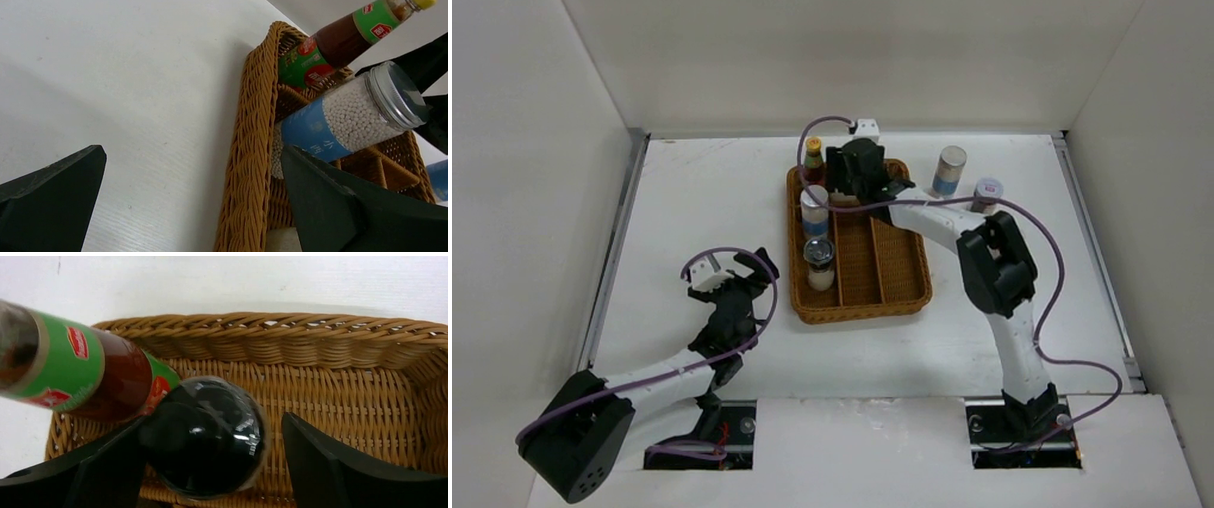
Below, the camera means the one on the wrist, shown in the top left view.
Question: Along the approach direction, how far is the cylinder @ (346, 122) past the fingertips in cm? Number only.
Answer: 7.5

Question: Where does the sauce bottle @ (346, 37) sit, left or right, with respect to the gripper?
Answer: right

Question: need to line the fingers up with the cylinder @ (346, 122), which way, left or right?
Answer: right

